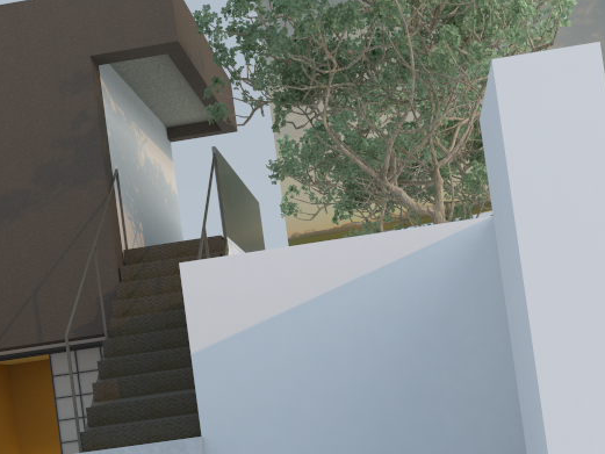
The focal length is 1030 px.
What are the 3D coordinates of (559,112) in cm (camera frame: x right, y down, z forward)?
(116, -51, 472)

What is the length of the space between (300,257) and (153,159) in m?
5.57

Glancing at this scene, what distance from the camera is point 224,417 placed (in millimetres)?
8668

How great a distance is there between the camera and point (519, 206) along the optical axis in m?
4.67

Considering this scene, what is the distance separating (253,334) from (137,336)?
5.88 feet

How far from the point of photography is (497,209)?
17.6ft

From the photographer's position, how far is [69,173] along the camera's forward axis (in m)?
11.5

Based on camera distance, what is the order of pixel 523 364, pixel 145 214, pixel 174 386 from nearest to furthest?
pixel 523 364, pixel 174 386, pixel 145 214

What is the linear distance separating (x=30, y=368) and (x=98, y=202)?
14.4 ft

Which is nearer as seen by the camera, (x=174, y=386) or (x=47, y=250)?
(x=174, y=386)

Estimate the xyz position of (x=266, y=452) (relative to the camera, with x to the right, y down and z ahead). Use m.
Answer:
(-0.31, 1.91, 8.57)

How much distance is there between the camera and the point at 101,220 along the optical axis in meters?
10.9

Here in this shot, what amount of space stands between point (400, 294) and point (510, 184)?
4.07 metres

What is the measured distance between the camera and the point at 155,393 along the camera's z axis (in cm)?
947

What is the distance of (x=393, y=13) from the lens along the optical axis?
388 inches

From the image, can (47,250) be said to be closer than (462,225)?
No

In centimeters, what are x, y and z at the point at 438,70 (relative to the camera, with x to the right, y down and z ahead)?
(138, -156, 1067)

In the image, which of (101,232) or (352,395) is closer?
(352,395)

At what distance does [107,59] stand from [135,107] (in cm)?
159

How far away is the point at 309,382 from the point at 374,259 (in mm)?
1183

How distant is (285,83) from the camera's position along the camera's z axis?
1099cm

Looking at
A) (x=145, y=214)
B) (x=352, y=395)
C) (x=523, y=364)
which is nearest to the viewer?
(x=523, y=364)

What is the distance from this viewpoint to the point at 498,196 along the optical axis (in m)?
5.23
